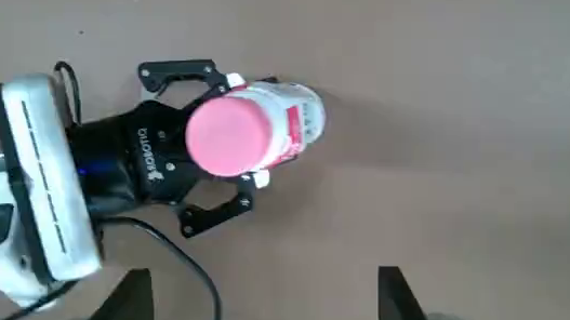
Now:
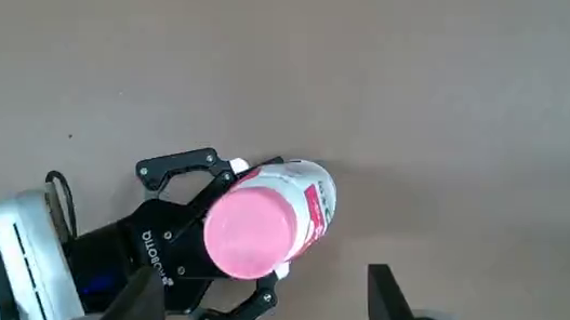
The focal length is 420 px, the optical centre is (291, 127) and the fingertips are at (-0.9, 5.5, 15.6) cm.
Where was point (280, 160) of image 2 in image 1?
[274, 80]
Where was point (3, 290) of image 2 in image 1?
[11, 157]
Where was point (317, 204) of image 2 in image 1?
[297, 123]
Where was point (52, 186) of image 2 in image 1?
[60, 75]
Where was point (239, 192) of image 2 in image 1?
[223, 100]
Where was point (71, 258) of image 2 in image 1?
[73, 142]
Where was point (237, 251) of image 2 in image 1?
[213, 151]
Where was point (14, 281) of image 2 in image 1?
[21, 151]
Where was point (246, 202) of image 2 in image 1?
[227, 108]
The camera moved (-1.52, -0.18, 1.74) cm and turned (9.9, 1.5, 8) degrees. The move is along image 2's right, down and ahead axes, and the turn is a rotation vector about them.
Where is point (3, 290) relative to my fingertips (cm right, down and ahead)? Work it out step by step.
In image 1: (11, 157)
Lens distortion: small, but the shift is too small to rely on once the turn is undone
Depth ≈ 20.5 cm
Right of the camera ≈ -14.2 cm
Down from the camera ≈ 8.1 cm
Offset = (right, down, depth) − fingertips = (-14.2, 8.1, 20.5) − (-0.9, 5.5, 15.6) = (-13.3, 2.6, 4.9) cm
Between the fingers? no
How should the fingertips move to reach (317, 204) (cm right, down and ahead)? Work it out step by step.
In image 1: (297, 123)
Lens distortion: small
Without the rotation = (297, 123) rotated by (-9.9, -1.5, -8) degrees = (291, 196)
Parallax in x = 291 − 317 = -26 px
Pixels from centre = 291 − 291 = 0 px
Depth = (focal length × move right − pixels from centre × move ahead) ÷ parallax = (420 × (-1.52) − 0 × 1.74) ÷ (-26) = (-638.4 − 0) ÷ (-26) = -638.4 ÷ (-26) = 24.6 cm
Right of the camera = (x − centre x) × depth ÷ focal length = (317 − 291) × 24.6 ÷ 420 = 1.5 cm
Down from the camera = (y − centre y) × depth ÷ focal length = (204 − 127) × 24.6 ÷ 420 = 4.5 cm
Offset = (right, down, depth) − fingertips = (1.5, 4.5, 24.6) − (-0.9, 5.5, 15.6) = (2.4, -1.0, 9.0) cm
Between the fingers? no
